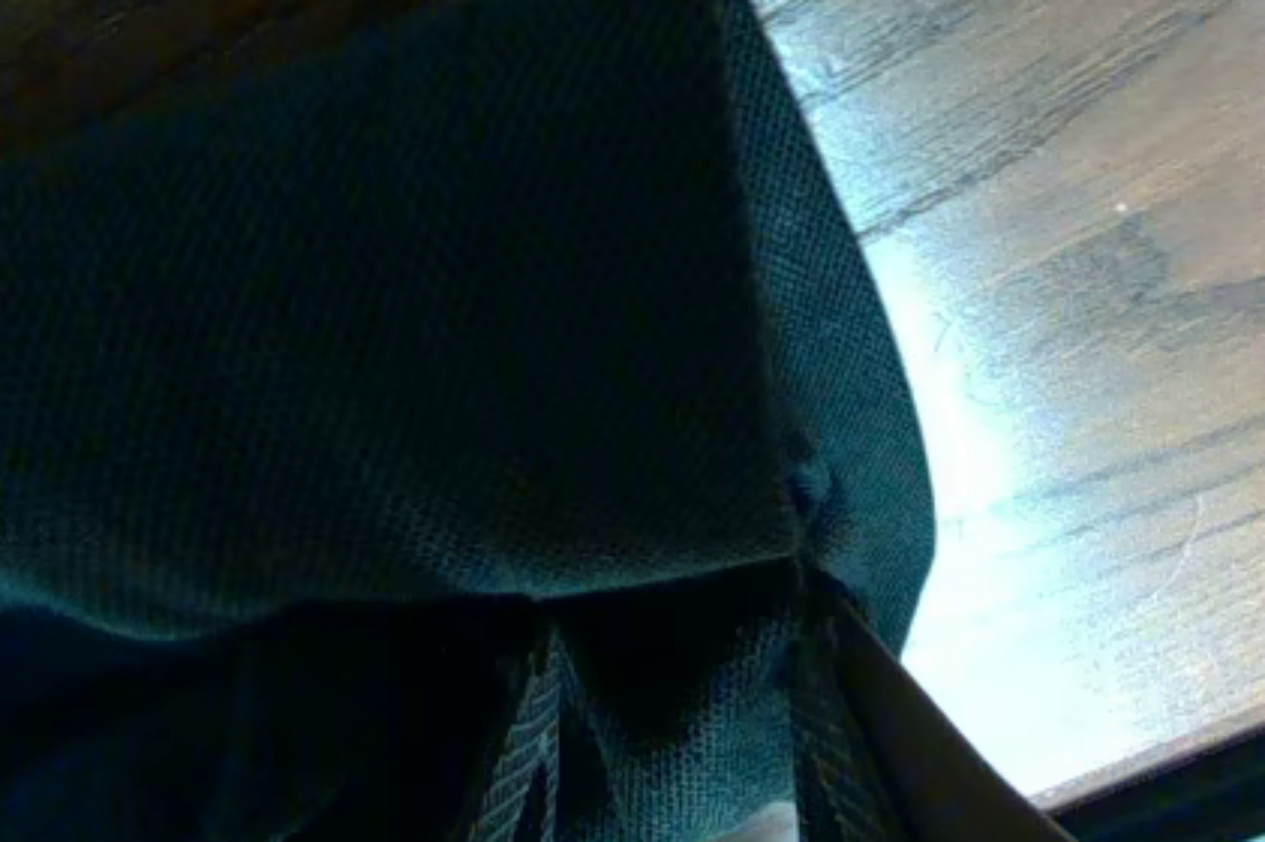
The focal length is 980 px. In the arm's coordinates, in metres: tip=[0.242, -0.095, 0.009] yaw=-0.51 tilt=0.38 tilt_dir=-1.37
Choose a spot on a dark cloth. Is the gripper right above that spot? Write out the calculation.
Dark cloth: at (320, 446)
Going straight down, the gripper lands at: (665, 669)
Offset right in the image ≈ -0.025 m
Offset up in the image ≈ 0.033 m
Image right, in the arm's axes = (cos(yaw), sin(yaw)) = (cos(-0.51), sin(-0.51)) = (0.873, -0.488)
Image up, in the arm's axes = (-sin(yaw), cos(yaw)) = (0.488, 0.873)
Move = offset right × image right + offset up × image up = -0.025 × (0.873, -0.488) + 0.033 × (0.488, 0.873) = (-0.006, 0.041) m
New position = tip + move = (0.242, -0.095) + (-0.006, 0.041) = (0.236, -0.054) m
Length of the move = √((-0.006)² + 0.041²) = 0.041 m
Lined up (within 0.02 m)? 0.041 ≥ 0.02, so no
